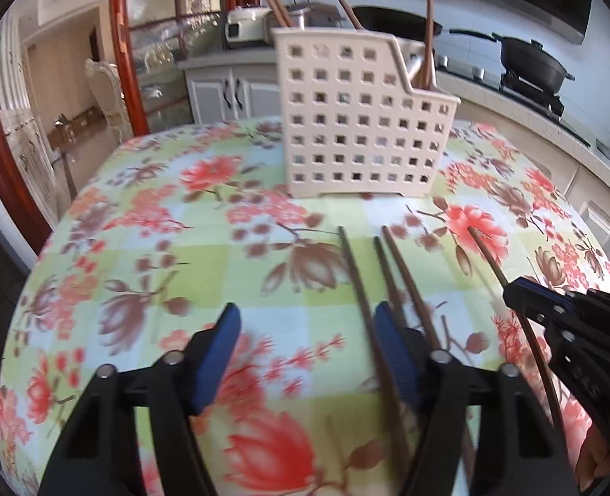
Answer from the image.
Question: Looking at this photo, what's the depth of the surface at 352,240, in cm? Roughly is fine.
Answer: 20 centimeters

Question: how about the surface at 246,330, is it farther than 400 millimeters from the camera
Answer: no

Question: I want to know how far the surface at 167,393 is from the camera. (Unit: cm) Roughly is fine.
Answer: 6 centimeters

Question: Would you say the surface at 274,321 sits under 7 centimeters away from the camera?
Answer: no

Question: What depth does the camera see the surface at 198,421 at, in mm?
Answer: 110 millimeters

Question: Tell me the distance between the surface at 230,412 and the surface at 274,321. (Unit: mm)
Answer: 63 millimeters

